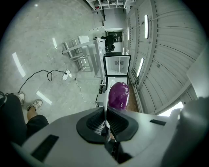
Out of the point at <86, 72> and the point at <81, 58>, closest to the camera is the point at <81, 58>.
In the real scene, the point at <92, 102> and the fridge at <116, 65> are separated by 1.98 m, point to point.
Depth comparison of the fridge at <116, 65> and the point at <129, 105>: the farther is the point at <129, 105>.
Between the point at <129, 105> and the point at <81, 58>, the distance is 3.44 m.
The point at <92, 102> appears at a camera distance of 2.23 m.
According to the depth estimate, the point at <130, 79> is 4.37 m from the camera.
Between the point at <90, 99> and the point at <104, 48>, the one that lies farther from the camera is the point at <90, 99>.
